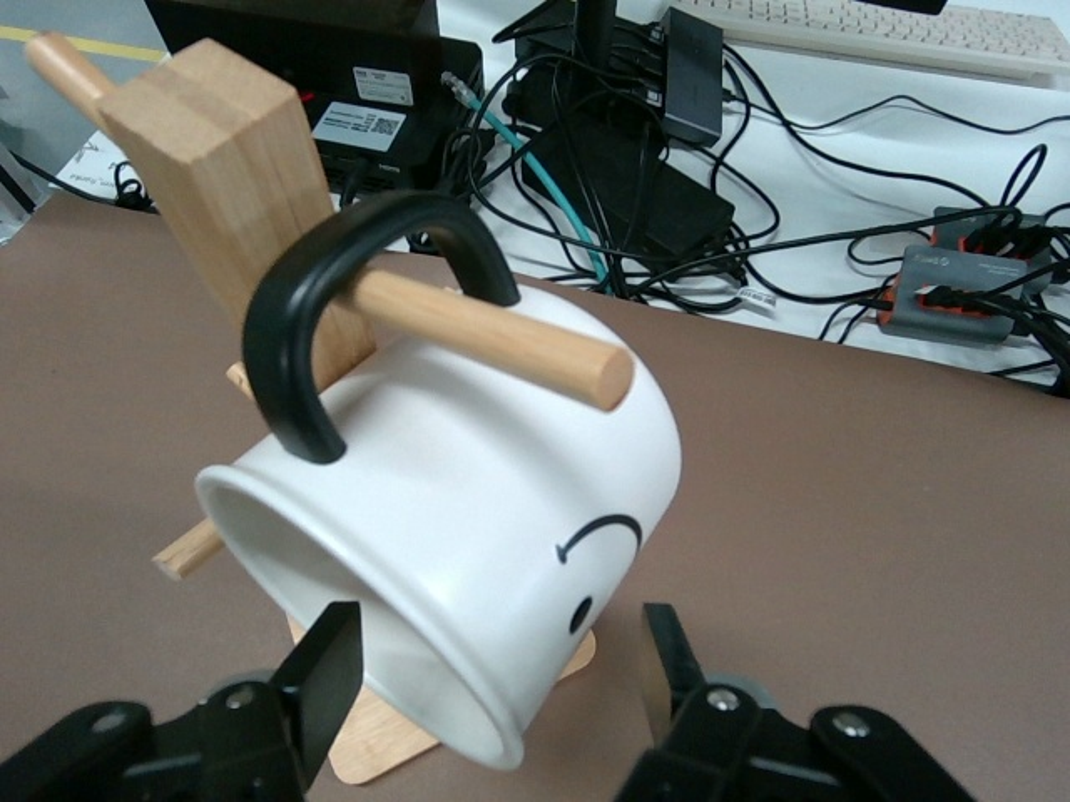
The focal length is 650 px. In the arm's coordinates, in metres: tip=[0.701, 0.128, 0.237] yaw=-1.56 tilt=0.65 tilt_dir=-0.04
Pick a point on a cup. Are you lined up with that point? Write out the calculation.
Cup: at (477, 570)
Spot straight below the gripper: (499, 653)
Offset right in the image ≈ -0.004 m
Offset up in the image ≈ 0.005 m
Image right, in the arm's axes = (cos(yaw), sin(yaw)) = (cos(-1.56), sin(-1.56)) = (0.011, -1.000)
Image up, in the arm's axes = (-sin(yaw), cos(yaw)) = (1.000, 0.011)
Move = offset right × image right + offset up × image up = -0.004 × (0.011, -1.000) + 0.005 × (1.000, 0.011) = (0.005, 0.004) m
Target = tip + move = (0.701, 0.128) + (0.005, 0.004) = (0.706, 0.132) m
Length of the move = √(0.005² + 0.004²) = 0.006 m
Lined up (within 0.02 m)? 0.006 < 0.02, so yes
